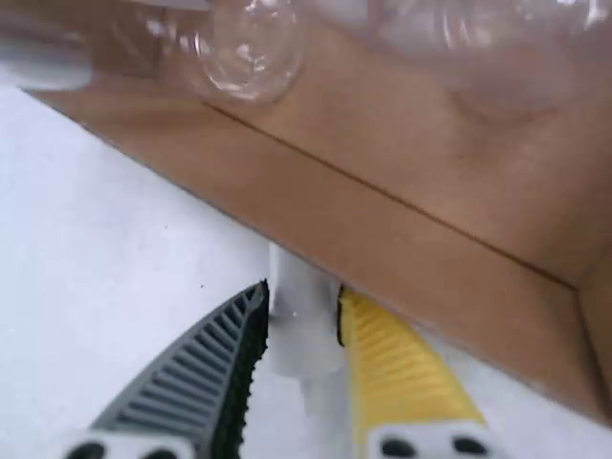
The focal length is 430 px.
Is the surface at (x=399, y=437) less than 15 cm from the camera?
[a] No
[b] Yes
[b]

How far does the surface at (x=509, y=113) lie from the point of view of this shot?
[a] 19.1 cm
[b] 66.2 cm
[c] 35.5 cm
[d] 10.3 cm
[d]

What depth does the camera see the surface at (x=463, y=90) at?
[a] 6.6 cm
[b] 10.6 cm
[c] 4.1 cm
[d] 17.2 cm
[b]

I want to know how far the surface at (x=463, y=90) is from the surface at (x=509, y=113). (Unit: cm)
1.2 cm.

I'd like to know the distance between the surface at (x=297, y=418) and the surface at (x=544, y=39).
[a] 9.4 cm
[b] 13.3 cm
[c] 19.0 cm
[b]

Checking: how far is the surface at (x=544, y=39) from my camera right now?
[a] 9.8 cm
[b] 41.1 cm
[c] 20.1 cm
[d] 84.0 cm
[a]

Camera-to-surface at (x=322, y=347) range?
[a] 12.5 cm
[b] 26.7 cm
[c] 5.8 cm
[a]

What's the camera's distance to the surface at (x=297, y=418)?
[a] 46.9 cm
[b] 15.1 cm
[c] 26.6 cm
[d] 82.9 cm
[b]

